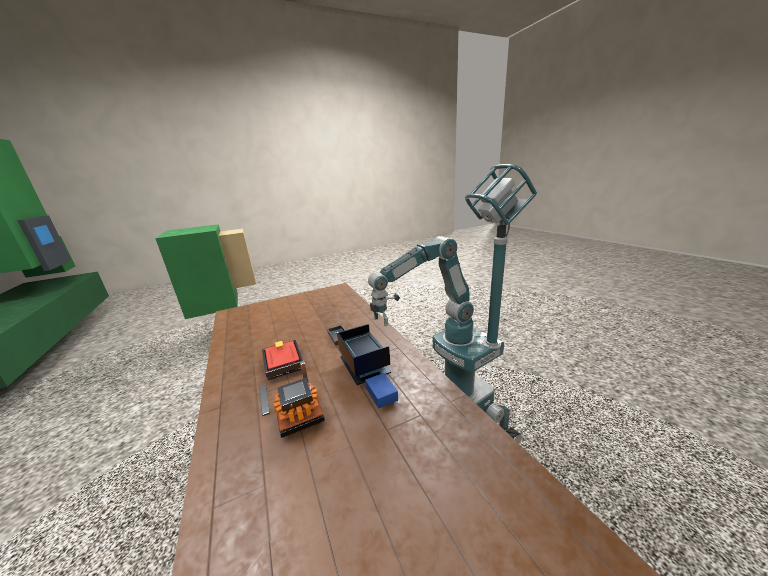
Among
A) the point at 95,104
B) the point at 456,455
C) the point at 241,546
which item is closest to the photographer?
the point at 241,546

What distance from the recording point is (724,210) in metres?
4.63

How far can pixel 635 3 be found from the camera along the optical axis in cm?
504.3

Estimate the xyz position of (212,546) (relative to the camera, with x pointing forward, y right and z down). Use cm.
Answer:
(74.5, -44.3, 66.7)

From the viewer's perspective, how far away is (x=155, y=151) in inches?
192.09

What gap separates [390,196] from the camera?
6.95 m

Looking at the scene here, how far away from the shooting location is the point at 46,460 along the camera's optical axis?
2012 millimetres

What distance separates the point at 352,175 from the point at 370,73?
6.589 ft

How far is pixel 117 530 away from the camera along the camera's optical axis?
5.142 feet

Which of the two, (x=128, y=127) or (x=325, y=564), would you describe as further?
(x=128, y=127)

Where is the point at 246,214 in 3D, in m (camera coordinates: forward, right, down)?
(5.756, -2.739, -1.464)

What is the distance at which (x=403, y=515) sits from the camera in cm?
78.2

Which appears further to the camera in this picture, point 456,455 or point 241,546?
point 456,455

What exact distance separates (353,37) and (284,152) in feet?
8.46

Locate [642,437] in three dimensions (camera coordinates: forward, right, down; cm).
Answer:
(186.9, 167.3, 96.7)

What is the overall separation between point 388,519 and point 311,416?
0.43 m

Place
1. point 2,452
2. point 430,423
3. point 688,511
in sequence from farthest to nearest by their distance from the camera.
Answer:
point 2,452, point 688,511, point 430,423

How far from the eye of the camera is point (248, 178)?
557.9cm

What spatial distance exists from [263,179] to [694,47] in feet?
24.71

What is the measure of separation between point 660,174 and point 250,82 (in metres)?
7.56

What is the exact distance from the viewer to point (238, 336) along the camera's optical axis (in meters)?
1.75

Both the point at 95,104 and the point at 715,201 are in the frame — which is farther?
the point at 715,201

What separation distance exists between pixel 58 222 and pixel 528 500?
7.01 meters
